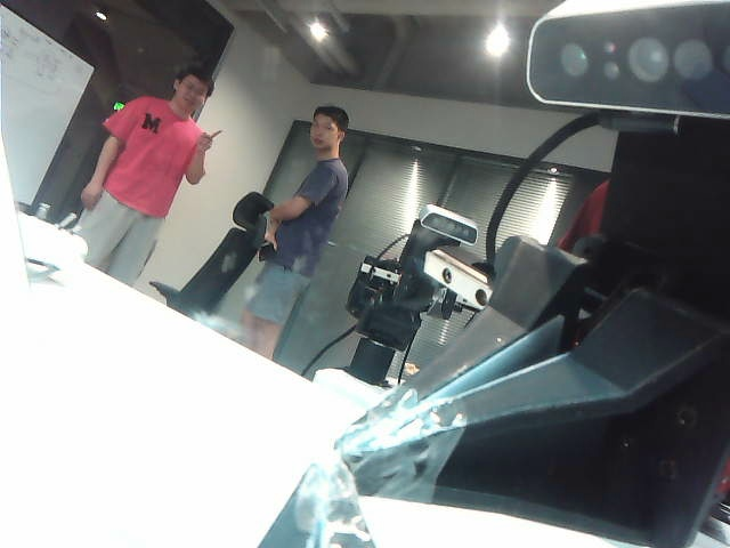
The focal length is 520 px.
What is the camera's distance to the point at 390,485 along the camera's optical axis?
0.361ft

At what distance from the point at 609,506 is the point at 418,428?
0.058 metres

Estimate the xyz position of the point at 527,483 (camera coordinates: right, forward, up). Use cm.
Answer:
(3.7, 12.5, -5.0)

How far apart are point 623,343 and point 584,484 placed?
37mm

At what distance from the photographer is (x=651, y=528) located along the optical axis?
0.130 m

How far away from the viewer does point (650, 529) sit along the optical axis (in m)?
0.130

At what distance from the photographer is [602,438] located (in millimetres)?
131

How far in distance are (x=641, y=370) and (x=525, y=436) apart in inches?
1.19

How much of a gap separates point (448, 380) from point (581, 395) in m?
0.030

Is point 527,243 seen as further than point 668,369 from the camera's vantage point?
Yes

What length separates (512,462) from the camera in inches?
4.81

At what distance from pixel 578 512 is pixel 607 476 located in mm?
11

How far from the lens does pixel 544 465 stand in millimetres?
126

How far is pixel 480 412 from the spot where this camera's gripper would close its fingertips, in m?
0.040

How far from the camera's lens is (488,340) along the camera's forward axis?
13.8 cm

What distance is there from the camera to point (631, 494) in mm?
131

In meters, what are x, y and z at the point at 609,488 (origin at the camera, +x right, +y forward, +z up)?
(0.060, 0.131, -0.054)

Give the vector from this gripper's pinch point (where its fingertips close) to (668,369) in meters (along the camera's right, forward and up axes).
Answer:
(0.074, 0.018, 0.016)

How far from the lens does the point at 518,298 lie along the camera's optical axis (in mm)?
147

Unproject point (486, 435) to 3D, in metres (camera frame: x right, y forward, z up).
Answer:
(0.026, 0.117, -0.037)

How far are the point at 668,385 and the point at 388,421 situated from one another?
6.2 cm
